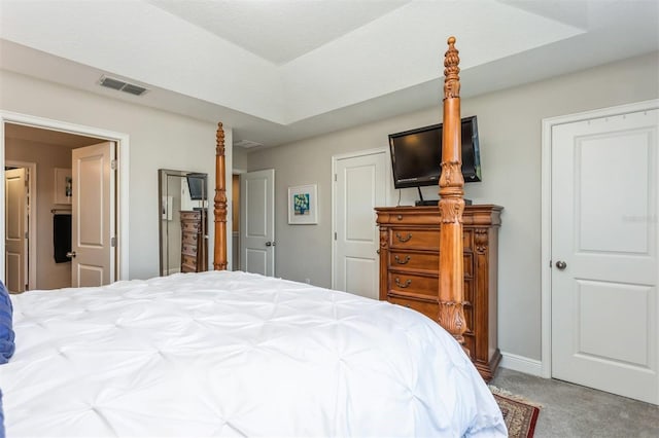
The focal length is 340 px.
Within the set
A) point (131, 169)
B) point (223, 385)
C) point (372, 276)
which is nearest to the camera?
point (223, 385)

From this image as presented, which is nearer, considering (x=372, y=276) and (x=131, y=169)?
(x=131, y=169)

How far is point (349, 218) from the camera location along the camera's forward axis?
4121mm

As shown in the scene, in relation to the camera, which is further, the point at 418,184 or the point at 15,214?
the point at 15,214

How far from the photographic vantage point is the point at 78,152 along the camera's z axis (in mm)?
3580

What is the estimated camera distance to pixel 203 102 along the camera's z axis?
10.7 ft

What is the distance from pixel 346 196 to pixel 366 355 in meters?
3.19

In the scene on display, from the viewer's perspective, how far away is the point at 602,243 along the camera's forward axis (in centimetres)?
251

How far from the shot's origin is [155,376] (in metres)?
0.80

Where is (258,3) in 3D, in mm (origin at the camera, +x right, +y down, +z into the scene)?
(-513, -1568, 2484)

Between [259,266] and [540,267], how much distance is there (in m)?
3.65

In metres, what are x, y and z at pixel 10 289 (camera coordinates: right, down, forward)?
(-4.52, 1.00, 4.85)

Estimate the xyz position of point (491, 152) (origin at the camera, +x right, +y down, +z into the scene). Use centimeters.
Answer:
(144, -59, 303)

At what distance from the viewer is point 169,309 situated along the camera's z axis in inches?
52.6

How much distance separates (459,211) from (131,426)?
4.81 feet

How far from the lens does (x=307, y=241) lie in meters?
4.59

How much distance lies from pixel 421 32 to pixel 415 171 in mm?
1125

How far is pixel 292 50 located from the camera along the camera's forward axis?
314cm

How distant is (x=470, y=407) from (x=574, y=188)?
217cm

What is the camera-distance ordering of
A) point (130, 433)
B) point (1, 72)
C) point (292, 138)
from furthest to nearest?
1. point (292, 138)
2. point (1, 72)
3. point (130, 433)

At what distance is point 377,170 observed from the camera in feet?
12.7

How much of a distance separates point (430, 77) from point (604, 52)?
114 cm

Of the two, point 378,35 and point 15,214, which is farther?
point 15,214
